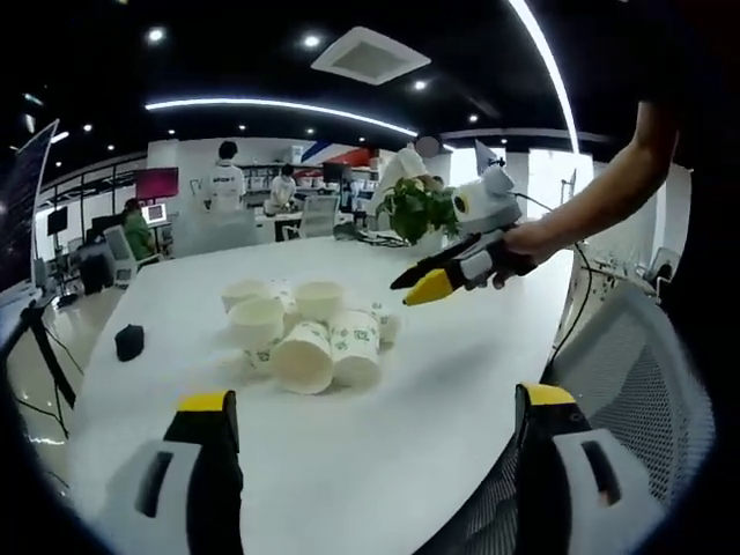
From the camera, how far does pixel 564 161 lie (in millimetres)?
3739

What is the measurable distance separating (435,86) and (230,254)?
3854 millimetres

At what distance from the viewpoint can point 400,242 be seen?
122.1cm

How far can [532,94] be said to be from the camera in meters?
2.41

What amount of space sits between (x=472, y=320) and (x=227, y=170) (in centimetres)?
244.0

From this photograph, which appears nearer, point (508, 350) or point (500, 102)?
point (508, 350)

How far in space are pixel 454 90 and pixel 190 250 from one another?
13.660ft

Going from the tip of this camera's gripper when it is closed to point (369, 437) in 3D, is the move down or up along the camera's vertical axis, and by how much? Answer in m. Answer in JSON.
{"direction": "down", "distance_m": 0.108}

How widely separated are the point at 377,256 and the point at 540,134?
5.13 metres

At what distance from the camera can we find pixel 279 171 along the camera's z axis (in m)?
4.75

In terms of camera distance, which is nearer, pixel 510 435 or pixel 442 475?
pixel 442 475

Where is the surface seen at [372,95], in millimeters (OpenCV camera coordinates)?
(-36, -3099, 3349)

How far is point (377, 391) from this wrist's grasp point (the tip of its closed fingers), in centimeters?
17.1

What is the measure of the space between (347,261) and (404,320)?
438mm

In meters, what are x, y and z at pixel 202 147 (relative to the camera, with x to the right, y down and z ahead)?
(-3.330, -2.508, 3.372)

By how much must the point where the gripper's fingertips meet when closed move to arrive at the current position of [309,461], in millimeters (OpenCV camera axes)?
(-57, 118, 47)

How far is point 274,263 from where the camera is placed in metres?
0.80

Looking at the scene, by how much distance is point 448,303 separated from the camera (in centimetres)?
52.2

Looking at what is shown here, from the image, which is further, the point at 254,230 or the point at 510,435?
the point at 254,230

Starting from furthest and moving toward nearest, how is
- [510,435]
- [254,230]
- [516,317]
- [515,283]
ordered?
1. [254,230]
2. [515,283]
3. [516,317]
4. [510,435]

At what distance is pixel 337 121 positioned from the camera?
4639 mm

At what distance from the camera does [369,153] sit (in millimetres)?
6037

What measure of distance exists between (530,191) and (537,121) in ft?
5.60

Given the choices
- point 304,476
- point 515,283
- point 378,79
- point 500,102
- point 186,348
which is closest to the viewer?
point 304,476

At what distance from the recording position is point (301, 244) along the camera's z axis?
112.9cm

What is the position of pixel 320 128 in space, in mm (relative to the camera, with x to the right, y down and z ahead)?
(-1254, -3432, 4844)

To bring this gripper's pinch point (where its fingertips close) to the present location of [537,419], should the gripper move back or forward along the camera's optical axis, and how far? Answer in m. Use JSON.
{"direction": "back", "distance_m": 0.066}
